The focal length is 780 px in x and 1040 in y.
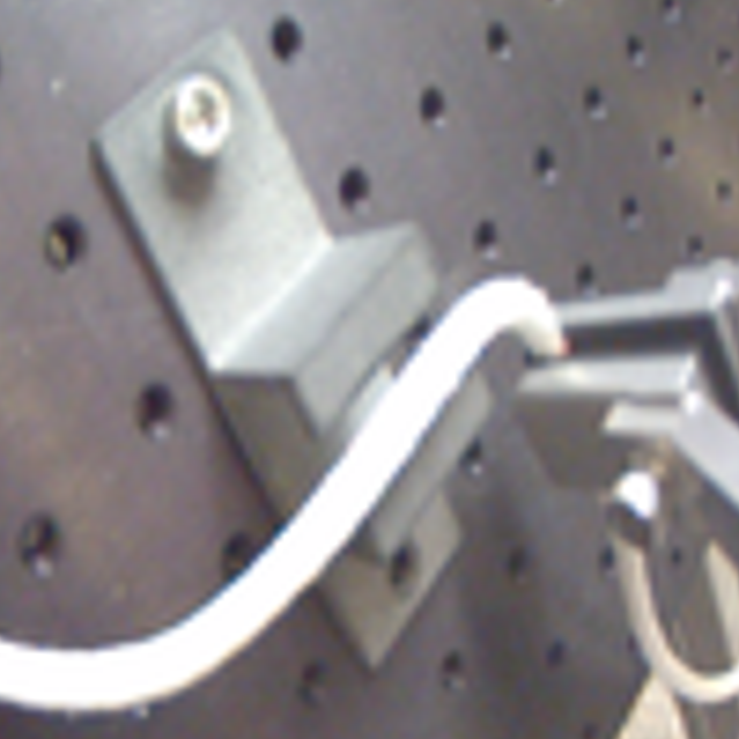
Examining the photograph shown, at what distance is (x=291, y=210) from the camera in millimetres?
130

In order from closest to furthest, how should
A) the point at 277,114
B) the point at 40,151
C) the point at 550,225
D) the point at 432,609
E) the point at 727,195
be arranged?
the point at 40,151 < the point at 277,114 < the point at 432,609 < the point at 550,225 < the point at 727,195

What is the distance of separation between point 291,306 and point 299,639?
0.149 ft

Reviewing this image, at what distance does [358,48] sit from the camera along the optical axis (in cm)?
14.2

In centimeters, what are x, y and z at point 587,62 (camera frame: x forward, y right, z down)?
(18.3, 5.4, -5.8)

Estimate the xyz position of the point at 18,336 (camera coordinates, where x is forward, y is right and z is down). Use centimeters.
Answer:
(10.6, -5.2, -0.4)

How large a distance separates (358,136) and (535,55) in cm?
5.5

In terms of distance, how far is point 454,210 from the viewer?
0.513 ft

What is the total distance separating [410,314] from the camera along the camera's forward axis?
11.4 cm

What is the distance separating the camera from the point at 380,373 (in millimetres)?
125

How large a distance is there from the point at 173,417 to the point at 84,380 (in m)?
0.016

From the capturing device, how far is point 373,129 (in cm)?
14.4

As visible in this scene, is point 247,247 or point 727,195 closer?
point 247,247

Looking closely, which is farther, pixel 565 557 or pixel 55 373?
pixel 565 557

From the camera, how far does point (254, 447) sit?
12.3 centimetres

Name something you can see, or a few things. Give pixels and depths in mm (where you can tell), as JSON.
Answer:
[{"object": "clip", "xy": [277, 262], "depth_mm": 128}, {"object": "cable", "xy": [351, 469]}]

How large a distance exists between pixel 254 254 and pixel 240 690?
5.6 centimetres

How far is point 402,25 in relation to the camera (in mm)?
149
